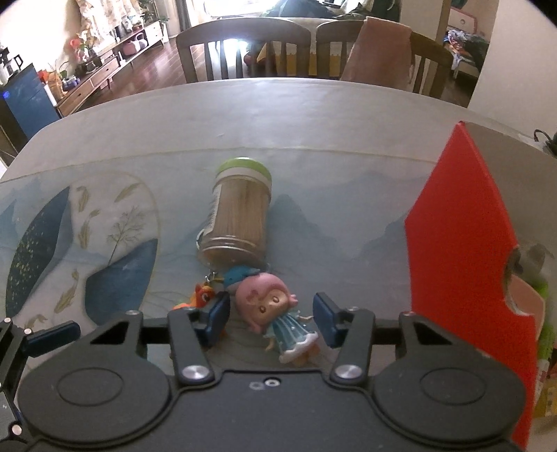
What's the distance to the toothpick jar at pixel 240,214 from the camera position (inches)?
6.5
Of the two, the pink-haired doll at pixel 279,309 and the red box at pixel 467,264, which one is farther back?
pink-haired doll
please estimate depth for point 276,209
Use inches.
8.4
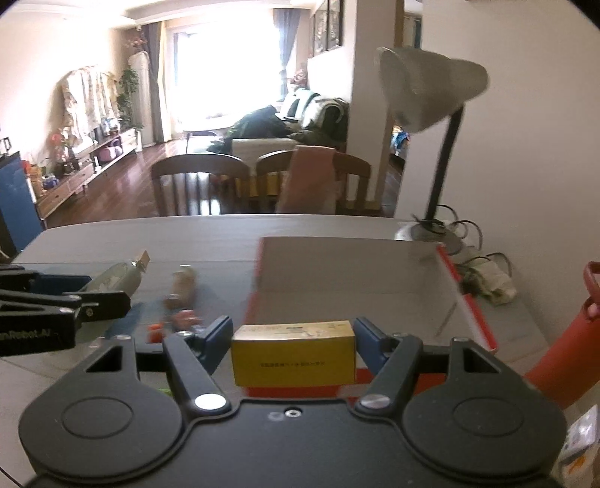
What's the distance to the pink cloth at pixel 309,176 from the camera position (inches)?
38.9
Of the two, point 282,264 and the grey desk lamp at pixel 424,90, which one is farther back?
point 282,264
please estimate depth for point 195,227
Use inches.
23.1
